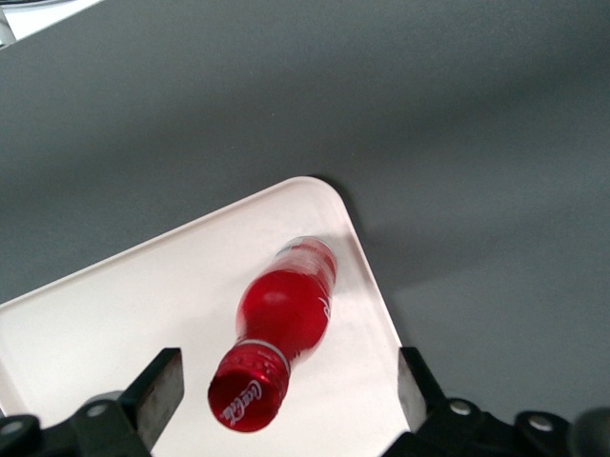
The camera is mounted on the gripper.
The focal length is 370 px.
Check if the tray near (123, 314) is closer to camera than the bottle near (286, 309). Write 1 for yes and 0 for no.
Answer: 0
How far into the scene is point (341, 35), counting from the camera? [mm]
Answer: 277 millimetres
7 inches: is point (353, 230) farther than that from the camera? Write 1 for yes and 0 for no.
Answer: 1
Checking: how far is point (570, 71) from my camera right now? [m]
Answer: 0.268 metres
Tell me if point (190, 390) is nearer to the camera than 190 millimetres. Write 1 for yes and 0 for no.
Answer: 0
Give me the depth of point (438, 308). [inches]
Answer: 12.0 inches
